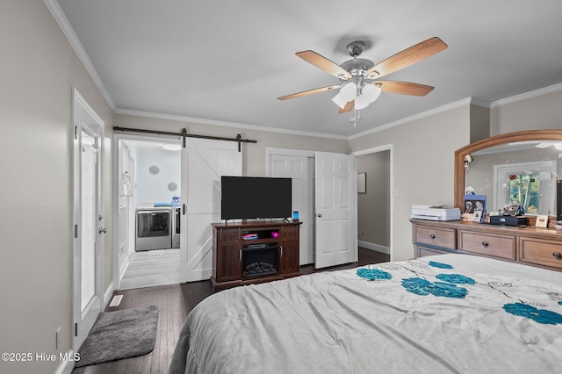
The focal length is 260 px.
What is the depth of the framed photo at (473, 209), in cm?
309.6
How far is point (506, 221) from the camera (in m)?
2.637
